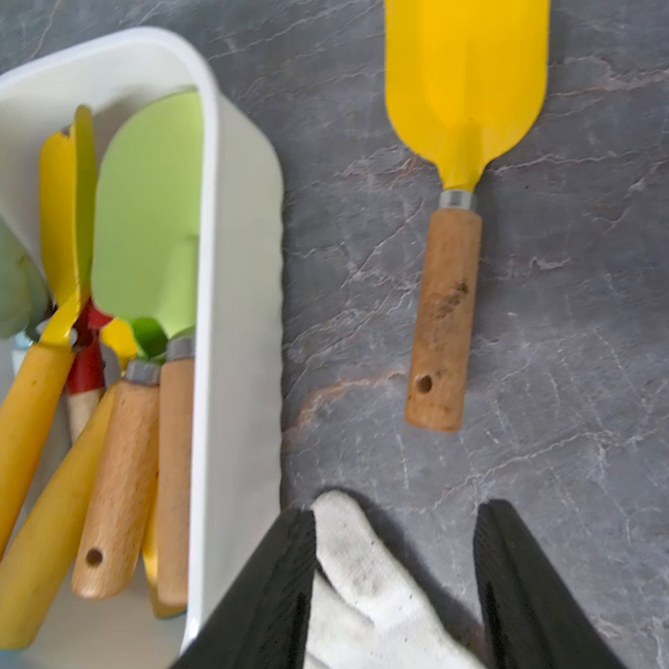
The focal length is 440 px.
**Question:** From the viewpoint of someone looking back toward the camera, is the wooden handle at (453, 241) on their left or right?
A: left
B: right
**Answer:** A

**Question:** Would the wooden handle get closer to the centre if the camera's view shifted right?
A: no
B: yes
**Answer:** B

